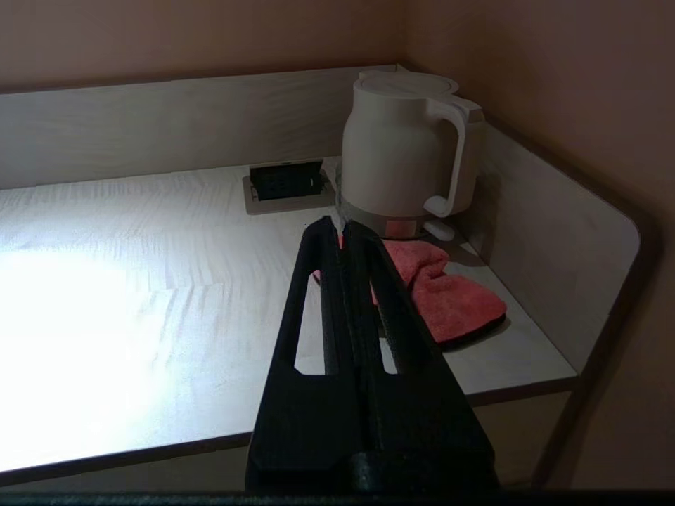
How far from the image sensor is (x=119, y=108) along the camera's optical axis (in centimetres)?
68.8

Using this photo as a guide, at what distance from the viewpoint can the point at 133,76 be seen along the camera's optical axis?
27.11 inches

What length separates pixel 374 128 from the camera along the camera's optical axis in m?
0.51

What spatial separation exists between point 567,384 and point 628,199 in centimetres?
17.1

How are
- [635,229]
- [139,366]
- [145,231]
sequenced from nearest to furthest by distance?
[635,229] < [139,366] < [145,231]

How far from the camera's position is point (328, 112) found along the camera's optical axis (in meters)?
0.77

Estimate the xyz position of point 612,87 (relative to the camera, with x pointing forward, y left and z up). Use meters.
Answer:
(0.371, -0.217, 0.131)

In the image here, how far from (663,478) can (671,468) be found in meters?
0.01

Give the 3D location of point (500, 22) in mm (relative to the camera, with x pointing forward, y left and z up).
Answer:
(493, -174, 246)

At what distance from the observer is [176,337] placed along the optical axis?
45.0cm

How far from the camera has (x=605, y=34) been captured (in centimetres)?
37.1

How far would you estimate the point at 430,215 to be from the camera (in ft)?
1.82

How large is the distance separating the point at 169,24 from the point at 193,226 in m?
0.31

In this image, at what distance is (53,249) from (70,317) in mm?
155

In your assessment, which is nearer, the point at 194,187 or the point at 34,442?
the point at 34,442

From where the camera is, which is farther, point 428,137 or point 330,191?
point 330,191

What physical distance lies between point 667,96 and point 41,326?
23.26 inches

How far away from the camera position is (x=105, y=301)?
492mm

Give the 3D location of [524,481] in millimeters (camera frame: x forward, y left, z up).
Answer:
(516, -208, -256)

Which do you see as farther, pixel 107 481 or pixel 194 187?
pixel 194 187

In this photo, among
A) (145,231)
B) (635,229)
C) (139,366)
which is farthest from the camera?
(145,231)

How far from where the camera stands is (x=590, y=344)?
0.40m

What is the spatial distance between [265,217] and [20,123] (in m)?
0.41
